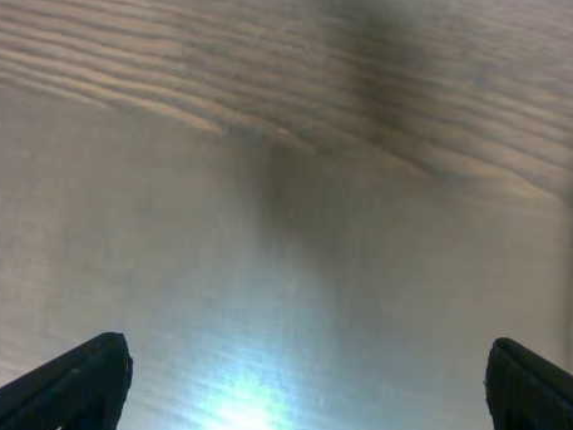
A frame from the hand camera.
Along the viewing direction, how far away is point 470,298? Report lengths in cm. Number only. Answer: 24.6
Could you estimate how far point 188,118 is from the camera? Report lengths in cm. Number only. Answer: 26.7
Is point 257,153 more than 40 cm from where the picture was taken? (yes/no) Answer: No.
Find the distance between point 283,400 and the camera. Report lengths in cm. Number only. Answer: 24.3
